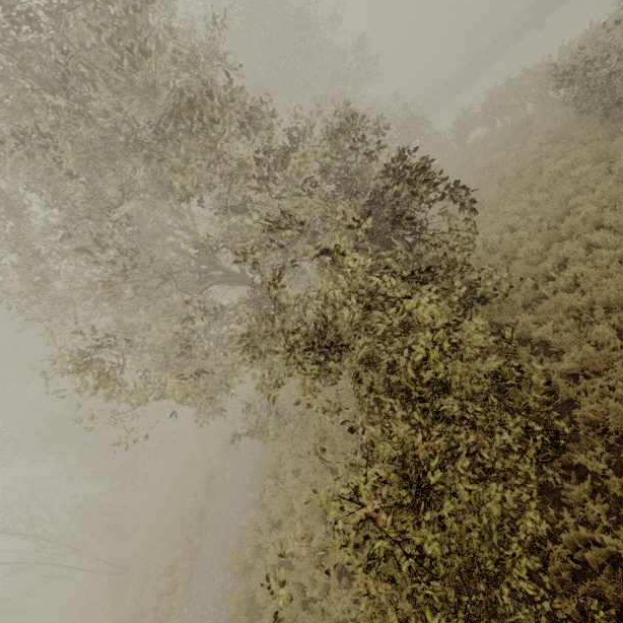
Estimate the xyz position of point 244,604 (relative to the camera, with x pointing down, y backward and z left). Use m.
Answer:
(7.75, -8.52, 1.79)

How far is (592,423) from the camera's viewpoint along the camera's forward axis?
231 inches

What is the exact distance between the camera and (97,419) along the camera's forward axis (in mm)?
5711

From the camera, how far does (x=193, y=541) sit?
12561 mm

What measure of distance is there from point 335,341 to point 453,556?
113 inches

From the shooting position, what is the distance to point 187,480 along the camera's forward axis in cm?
1617

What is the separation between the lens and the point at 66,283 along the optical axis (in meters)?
7.12

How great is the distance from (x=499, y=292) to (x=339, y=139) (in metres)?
4.67

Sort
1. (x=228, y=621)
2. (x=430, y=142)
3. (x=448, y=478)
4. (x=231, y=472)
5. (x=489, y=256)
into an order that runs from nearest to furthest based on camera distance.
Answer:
(x=448, y=478), (x=228, y=621), (x=489, y=256), (x=231, y=472), (x=430, y=142)

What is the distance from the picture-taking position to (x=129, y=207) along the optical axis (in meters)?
5.61

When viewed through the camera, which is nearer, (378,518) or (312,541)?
(378,518)

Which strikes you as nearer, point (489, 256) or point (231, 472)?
point (489, 256)

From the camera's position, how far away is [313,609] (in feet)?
23.9

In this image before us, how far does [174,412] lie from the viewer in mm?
5845

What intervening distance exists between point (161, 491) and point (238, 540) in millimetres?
8420

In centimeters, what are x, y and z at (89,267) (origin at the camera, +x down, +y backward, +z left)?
(-103, -759, 520)

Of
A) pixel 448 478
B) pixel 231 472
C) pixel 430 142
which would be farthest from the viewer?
pixel 430 142

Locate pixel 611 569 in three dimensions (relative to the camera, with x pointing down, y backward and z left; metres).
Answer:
(3.60, -4.51, -4.17)

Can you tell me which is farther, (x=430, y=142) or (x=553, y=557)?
(x=430, y=142)

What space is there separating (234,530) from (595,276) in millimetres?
12948

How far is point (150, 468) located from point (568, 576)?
2168 cm

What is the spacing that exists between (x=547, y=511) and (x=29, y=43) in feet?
34.9

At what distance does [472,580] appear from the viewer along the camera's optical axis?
435 centimetres
